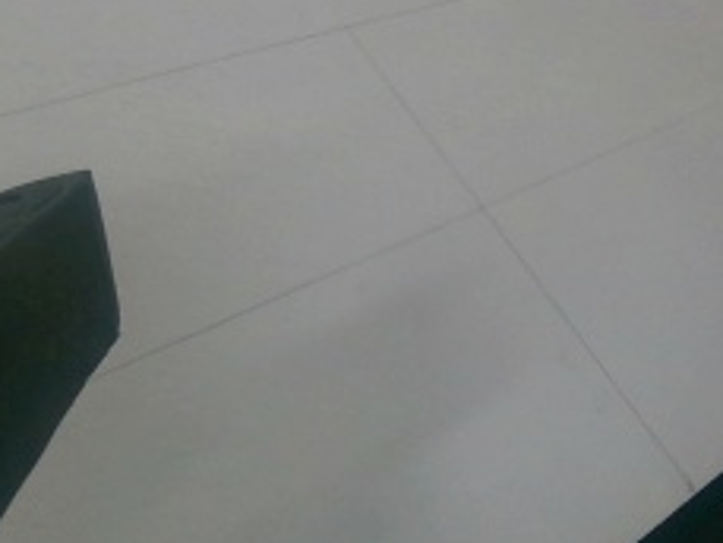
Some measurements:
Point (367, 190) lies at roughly 9 in from the camera.
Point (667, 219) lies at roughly 9 in from the camera.
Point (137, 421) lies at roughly 7 in from the camera.
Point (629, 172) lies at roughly 10 in from the camera.
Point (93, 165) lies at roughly 8 in from the camera.
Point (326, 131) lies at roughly 9 in from the camera.
